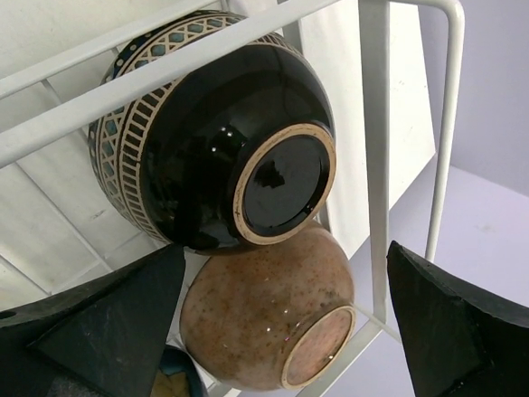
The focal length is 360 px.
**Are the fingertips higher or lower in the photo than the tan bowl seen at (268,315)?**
The fingertips are higher in the photo.

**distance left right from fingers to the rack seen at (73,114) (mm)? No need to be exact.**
Probably 48 mm to the left.

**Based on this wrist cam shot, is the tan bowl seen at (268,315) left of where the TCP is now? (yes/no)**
Yes

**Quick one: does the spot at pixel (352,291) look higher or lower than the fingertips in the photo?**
In the photo, the spot at pixel (352,291) appears lower than the fingertips.

